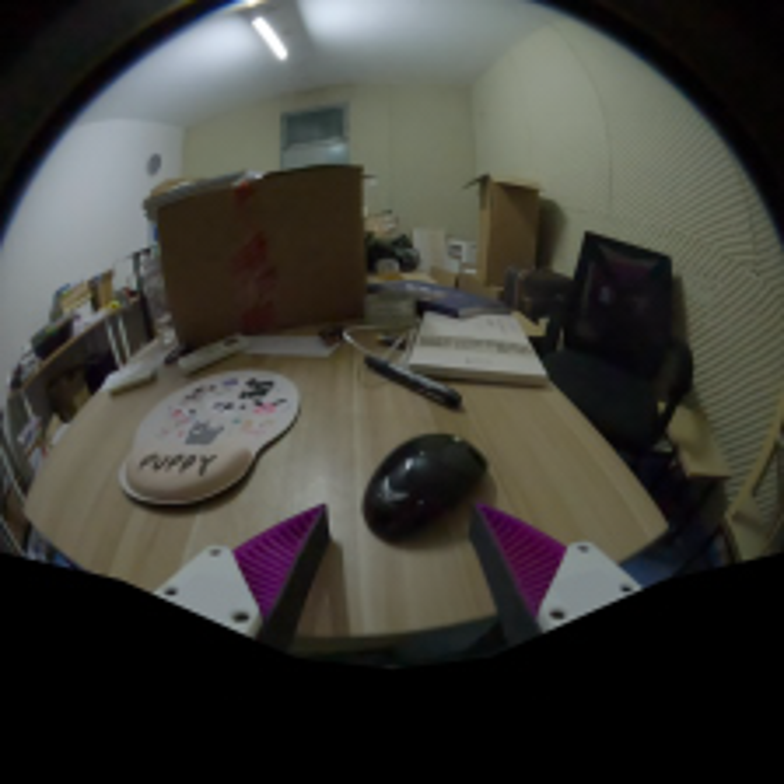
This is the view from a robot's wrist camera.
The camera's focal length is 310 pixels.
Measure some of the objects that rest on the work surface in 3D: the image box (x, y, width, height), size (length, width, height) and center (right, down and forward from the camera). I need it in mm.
black computer mouse: [364, 434, 122, 105]; [91, 53, 35]; [21, 67, 211] mm

